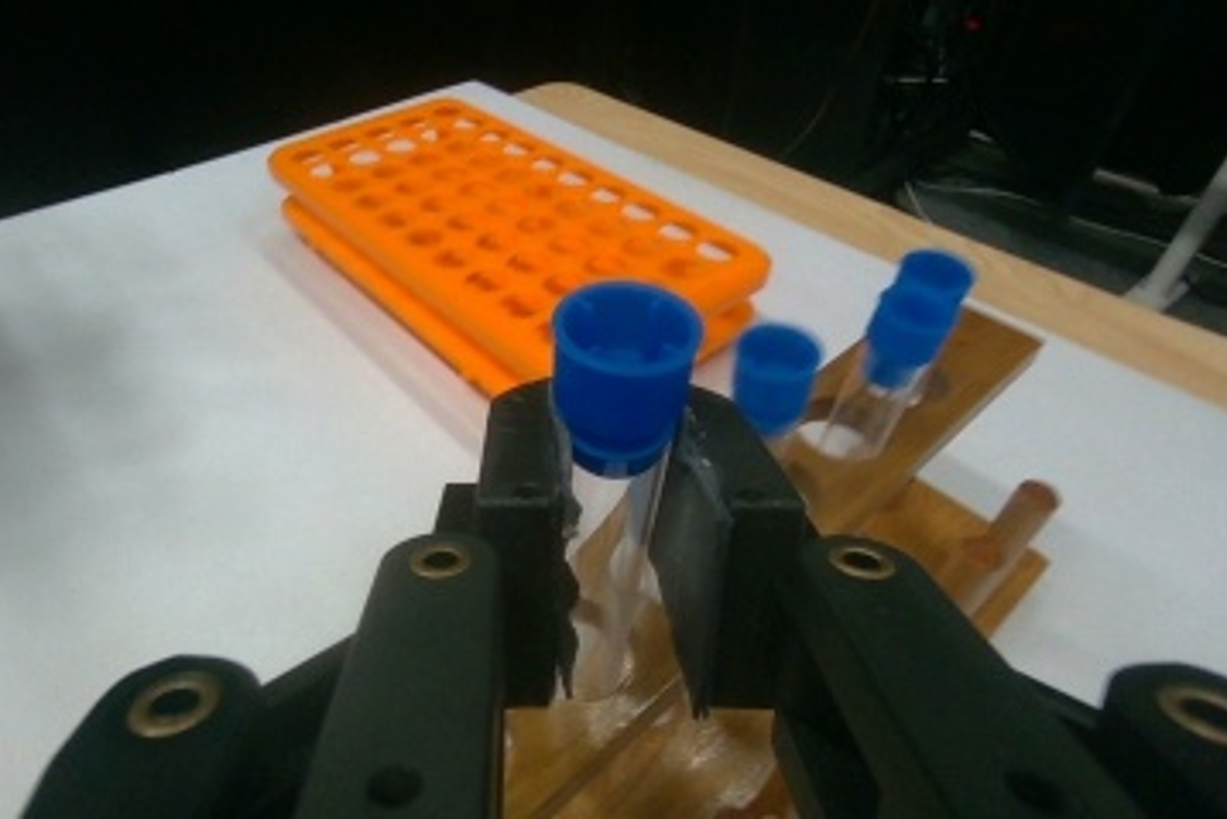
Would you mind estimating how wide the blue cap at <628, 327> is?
Maybe 0.5 inches.
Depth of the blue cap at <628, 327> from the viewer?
2.9 inches or so.
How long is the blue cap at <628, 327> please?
It's about 0.8 inches long.
